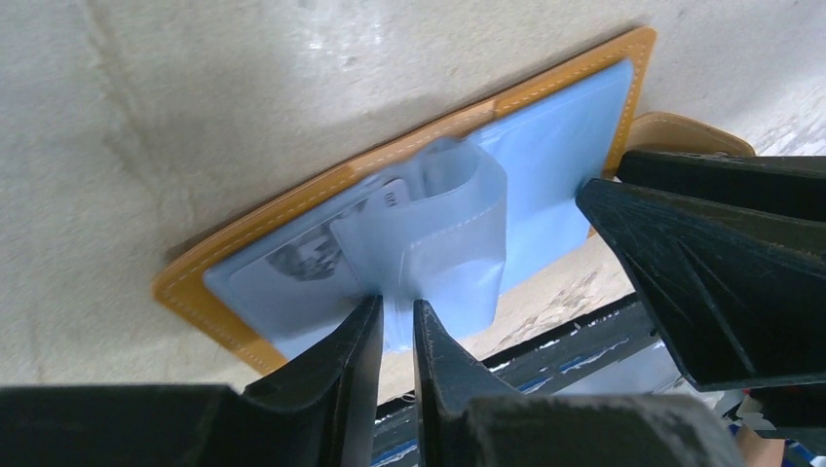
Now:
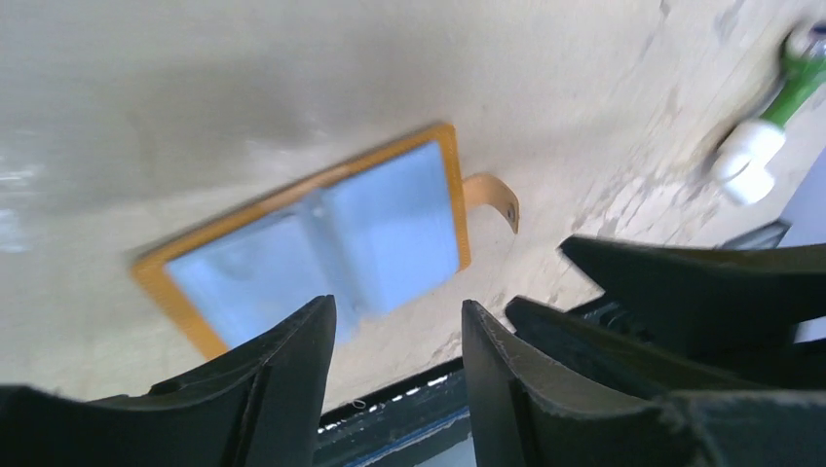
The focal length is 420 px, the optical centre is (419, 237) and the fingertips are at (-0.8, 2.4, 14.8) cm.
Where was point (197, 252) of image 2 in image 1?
[250, 250]
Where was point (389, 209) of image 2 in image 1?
[541, 162]
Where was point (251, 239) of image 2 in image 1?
[335, 219]
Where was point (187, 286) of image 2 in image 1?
[235, 297]
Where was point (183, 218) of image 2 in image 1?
[219, 202]
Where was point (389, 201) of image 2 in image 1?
[545, 151]
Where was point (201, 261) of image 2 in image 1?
[256, 261]
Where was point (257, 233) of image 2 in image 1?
[345, 210]
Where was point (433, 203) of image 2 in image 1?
[591, 155]
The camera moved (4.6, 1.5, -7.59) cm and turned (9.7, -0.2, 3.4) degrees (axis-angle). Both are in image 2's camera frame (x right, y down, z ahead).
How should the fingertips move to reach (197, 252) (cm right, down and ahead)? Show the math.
Match in image 1: (250, 250)
Lens distortion: small
Without the rotation = (250, 250) rotated by (-9.7, 0.2, -3.4) degrees = (251, 332)
Shift in y = 332 - 252 = 80 px
Pixels from centre = 332 - 237 = 95 px
Depth = (focal length * move down - pixels from centre * move ahead) / shift = (420 * 1.5 - 95 * (-7.59)) / 80 = (630 - (-721.05)) / 80 = 1351.05 / 80 = 16.9 cm
Right of the camera = (x - centre x) * depth / focal length = (197 - 419) * 16.9 / 420 = -8.9 cm
Down from the camera = (y - centre y) * depth / focal length = (252 - 237) * 16.9 / 420 = 0.6 cm
Offset = (right, down, depth) - fingertips = (-8.9, 0.6, 16.9) - (-0.8, 2.4, 14.8) = (-8.1, -1.8, 2.1) cm
If I closed now, would that point be between the fingertips? no
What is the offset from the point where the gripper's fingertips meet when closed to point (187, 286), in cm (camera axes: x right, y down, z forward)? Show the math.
Match in image 1: (235, 297)
Lens distortion: small
Without the rotation = (235, 297) rotated by (-9.7, 0.2, -3.4) degrees = (235, 383)
Shift in y = 383 - 286 = 97 px
Pixels from centre = 383 - 237 = 146 px
Depth = (focal length * move down - pixels from centre * move ahead) / shift = (420 * 1.5 - 146 * (-7.59)) / 97 = (630 - (-1108.14)) / 97 = 1738.14 / 97 = 17.9 cm
Right of the camera = (x - centre x) * depth / focal length = (187 - 419) * 17.9 / 420 = -9.9 cm
Down from the camera = (y - centre y) * depth / focal length = (286 - 237) * 17.9 / 420 = 2.1 cm
Offset = (right, down, depth) - fingertips = (-9.9, 2.1, 17.9) - (-0.8, 2.4, 14.8) = (-9.1, -0.3, 3.1) cm
If I closed now, would that point be between the fingertips? no
